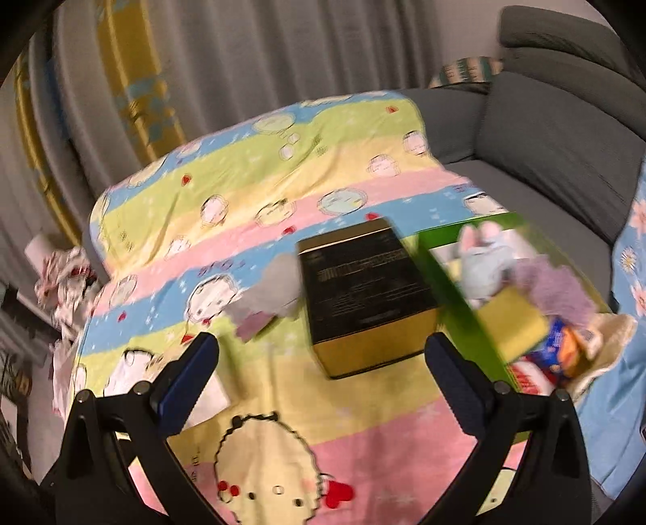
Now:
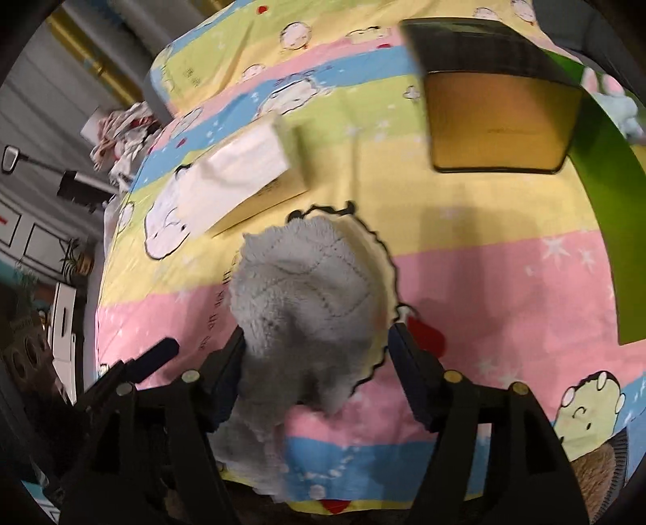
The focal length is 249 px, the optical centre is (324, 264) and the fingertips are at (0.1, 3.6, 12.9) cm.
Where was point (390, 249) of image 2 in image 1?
[307, 441]
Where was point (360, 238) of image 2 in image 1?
[285, 436]
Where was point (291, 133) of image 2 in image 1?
[219, 343]
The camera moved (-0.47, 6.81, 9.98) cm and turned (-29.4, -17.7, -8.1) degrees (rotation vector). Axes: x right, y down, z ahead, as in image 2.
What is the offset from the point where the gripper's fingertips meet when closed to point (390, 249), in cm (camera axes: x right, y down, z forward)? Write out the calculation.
Match in image 1: (307, 441)
Lens distortion: too large to triangulate
Estimated depth ≈ 16.4 cm
Right of the camera ≈ 4.5 cm
Down from the camera ≈ -1.0 cm
Offset = (right, down, depth) − fingertips = (4.5, -1.0, 16.4) − (0.1, 3.6, 12.9) = (4.4, -4.6, 3.5) cm
Would the fingertips close on that exact spot? no
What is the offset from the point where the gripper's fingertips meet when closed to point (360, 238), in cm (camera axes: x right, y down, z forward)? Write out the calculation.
Match in image 1: (285, 436)
Lens distortion: too large to triangulate
Estimated depth ≈ 17.5 cm
Right of the camera = (x − centre x) × depth / focal length = (360 − 324) × 17.5 / 249 = 2.5 cm
Down from the camera = (y − centre y) × depth / focal length = (238 − 264) × 17.5 / 249 = -1.8 cm
Offset = (right, down, depth) − fingertips = (2.5, -1.8, 17.5) − (0.1, 3.6, 12.9) = (2.4, -5.4, 4.6) cm
Would the fingertips close on that exact spot? no
